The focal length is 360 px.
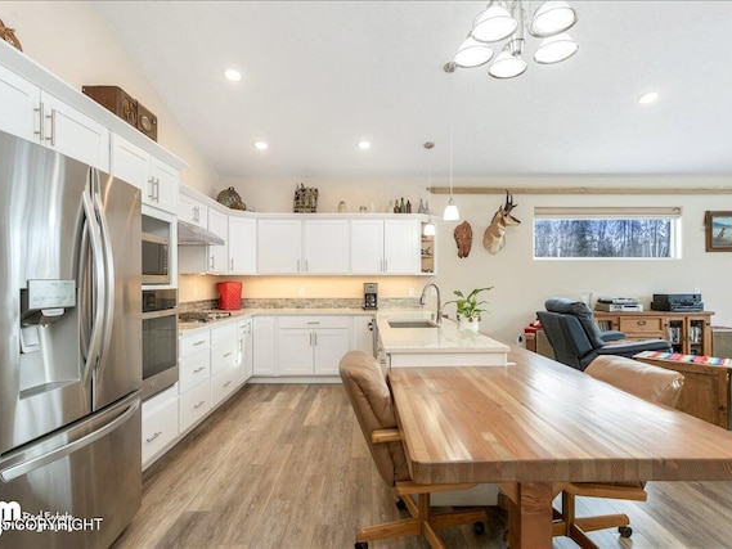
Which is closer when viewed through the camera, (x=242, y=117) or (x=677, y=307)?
(x=242, y=117)

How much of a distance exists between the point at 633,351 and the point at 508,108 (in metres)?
2.75

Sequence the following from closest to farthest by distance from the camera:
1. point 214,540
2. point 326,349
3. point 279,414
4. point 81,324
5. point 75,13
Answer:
point 81,324, point 214,540, point 75,13, point 279,414, point 326,349

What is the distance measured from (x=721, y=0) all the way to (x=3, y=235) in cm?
451

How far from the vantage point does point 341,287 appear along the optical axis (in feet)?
17.1

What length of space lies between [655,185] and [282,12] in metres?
5.45

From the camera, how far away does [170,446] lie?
268 cm

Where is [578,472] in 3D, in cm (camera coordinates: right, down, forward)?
(54, 51, 91)

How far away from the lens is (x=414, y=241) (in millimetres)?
4897

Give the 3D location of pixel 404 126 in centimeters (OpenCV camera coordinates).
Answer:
(44, -168, 407)

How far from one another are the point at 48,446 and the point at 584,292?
576 cm

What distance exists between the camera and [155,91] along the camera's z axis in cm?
360

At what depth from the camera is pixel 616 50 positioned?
9.92 feet

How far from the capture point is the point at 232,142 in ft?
14.4

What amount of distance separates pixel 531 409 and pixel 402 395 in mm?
492

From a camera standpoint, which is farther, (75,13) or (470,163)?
(470,163)

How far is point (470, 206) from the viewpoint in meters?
5.21

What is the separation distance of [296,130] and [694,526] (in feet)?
14.8

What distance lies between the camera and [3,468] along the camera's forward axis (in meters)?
1.24

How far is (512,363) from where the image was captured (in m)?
2.08

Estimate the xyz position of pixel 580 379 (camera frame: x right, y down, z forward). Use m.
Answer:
(1.04, 0.51, 1.71)

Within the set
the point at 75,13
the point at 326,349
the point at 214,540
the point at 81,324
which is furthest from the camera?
the point at 326,349

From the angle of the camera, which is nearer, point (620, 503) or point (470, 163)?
point (620, 503)
